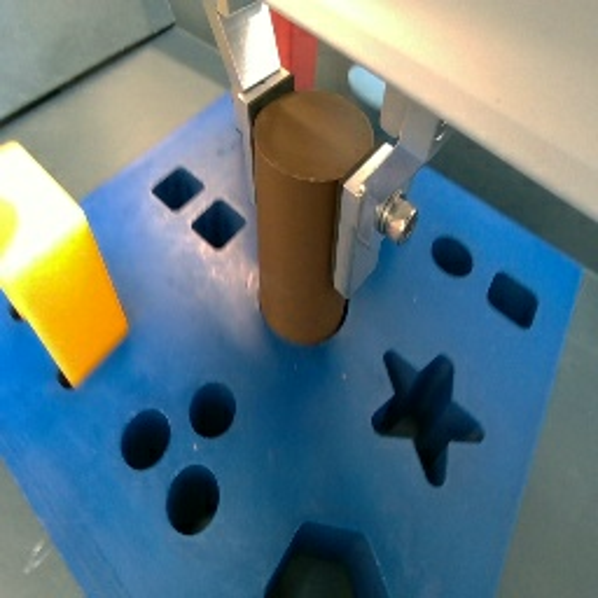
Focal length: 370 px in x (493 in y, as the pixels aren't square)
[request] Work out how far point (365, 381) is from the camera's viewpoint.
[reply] The distance from the camera to point (365, 381) is 156 millimeters.
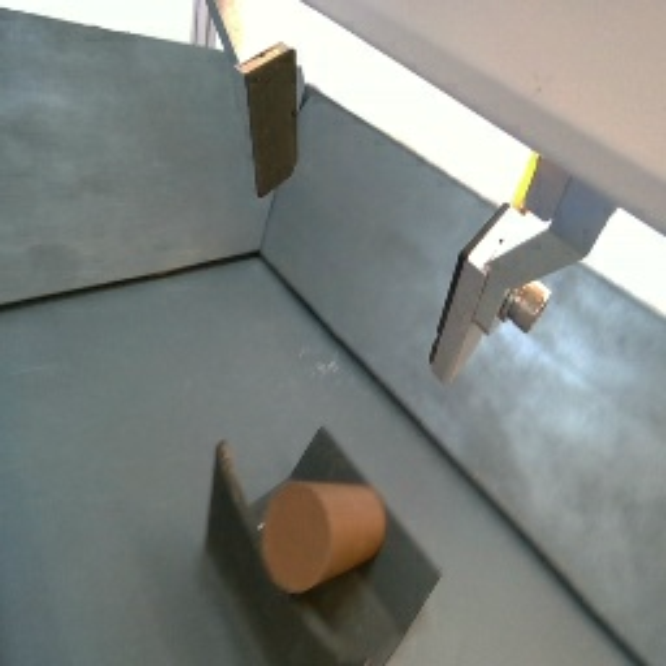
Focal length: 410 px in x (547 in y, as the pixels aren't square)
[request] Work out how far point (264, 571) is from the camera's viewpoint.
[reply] The distance from the camera to point (264, 571) is 225 millimeters.
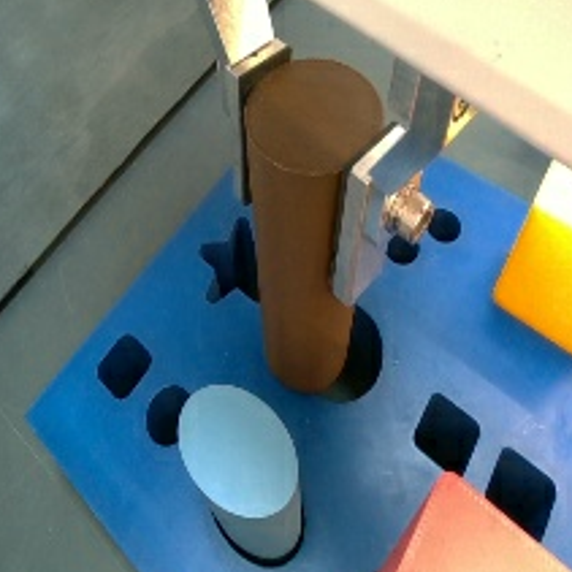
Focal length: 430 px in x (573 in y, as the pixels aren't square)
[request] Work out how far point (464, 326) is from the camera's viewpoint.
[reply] The distance from the camera to point (464, 326) is 206 millimeters.
